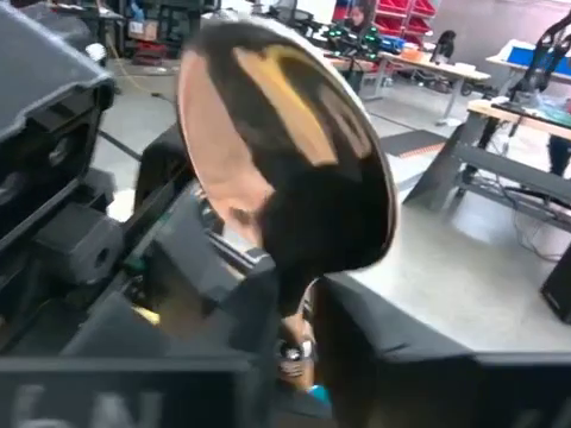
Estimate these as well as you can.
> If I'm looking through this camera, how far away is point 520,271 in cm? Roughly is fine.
243 cm.
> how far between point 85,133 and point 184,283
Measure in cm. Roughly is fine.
6 cm.
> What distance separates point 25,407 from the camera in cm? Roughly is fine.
3 cm.
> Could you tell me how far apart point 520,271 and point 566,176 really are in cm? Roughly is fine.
79 cm.
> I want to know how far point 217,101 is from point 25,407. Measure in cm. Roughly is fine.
8 cm.
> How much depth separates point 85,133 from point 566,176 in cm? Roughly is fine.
255 cm.
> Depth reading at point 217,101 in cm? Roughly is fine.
10 cm.
